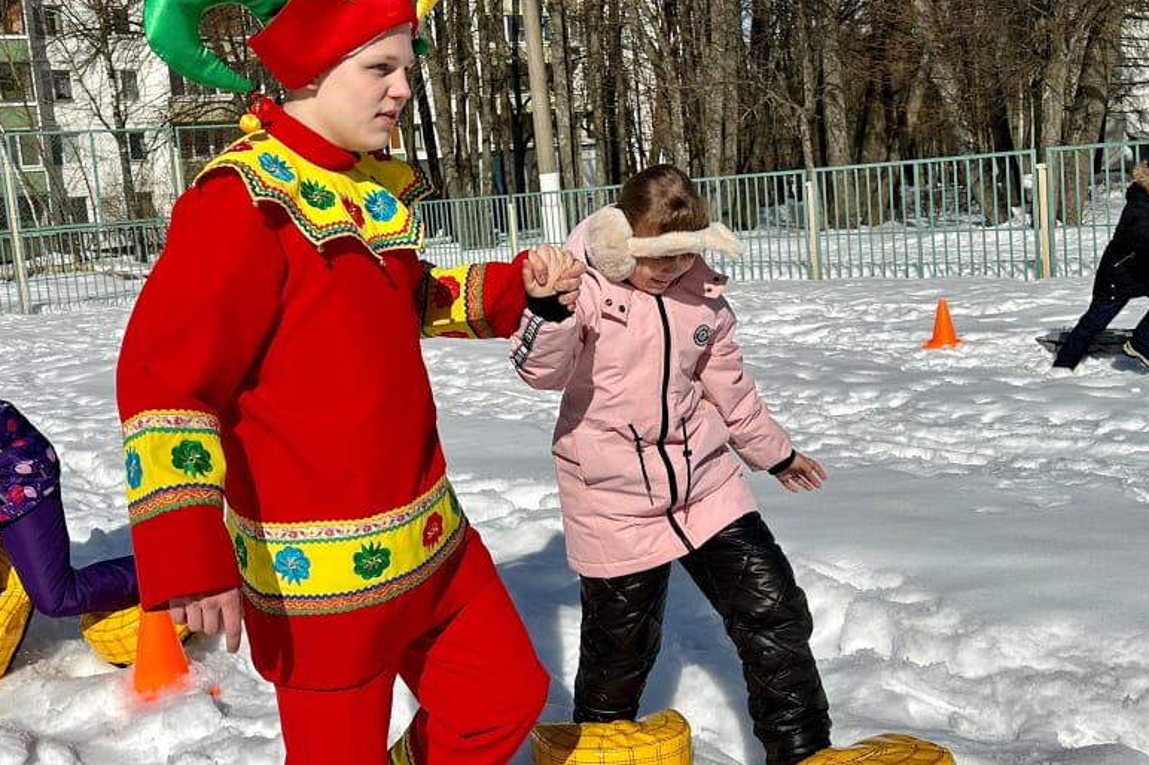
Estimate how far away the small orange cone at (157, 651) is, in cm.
242.8
